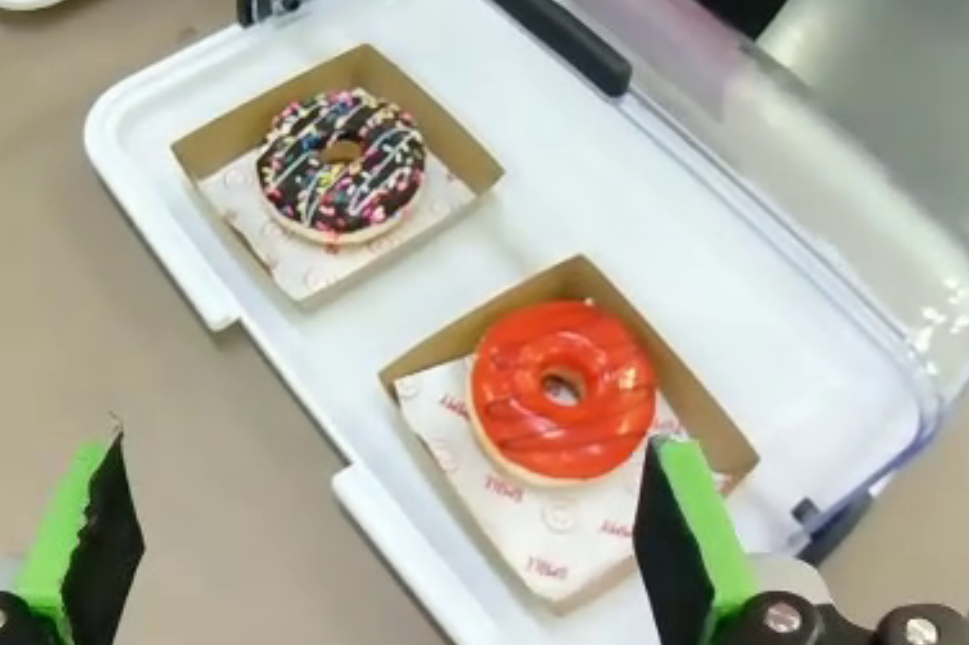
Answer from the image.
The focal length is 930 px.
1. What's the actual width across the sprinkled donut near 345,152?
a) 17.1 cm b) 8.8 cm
b
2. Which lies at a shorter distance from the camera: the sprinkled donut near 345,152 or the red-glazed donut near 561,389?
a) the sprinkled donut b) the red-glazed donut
b
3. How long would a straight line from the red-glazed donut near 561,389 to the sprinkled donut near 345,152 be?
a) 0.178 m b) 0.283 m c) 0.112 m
a
